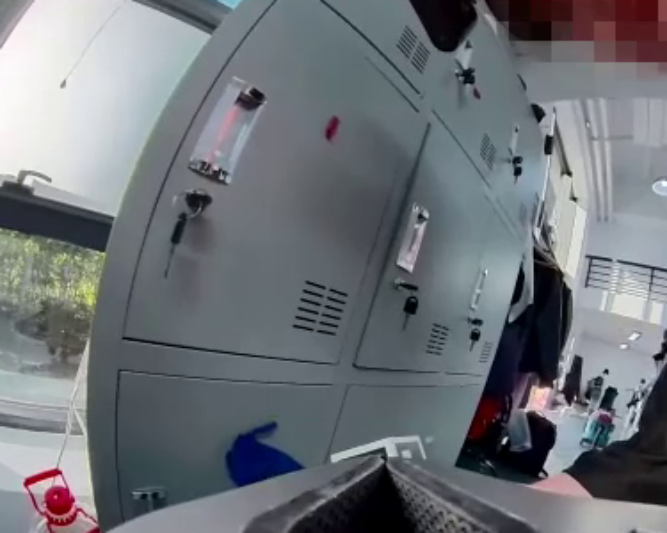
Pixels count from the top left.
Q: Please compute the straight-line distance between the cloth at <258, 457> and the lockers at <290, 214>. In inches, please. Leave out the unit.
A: 11.6
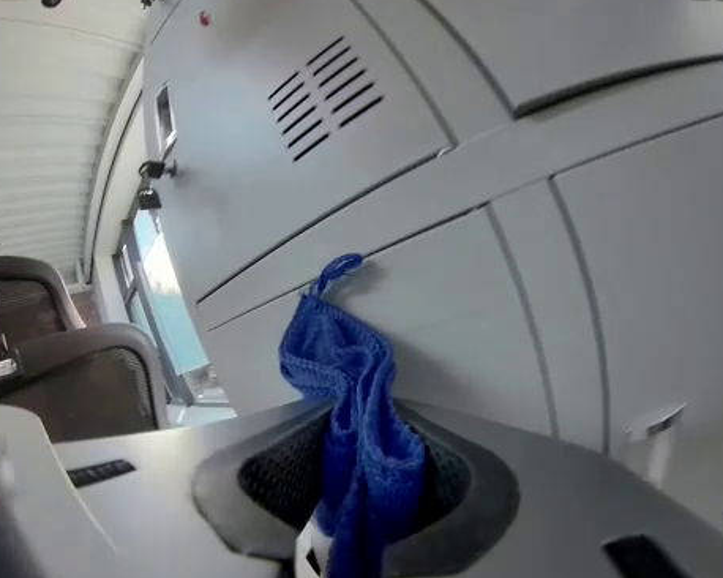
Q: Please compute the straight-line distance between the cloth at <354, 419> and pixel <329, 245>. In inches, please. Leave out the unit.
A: 3.6
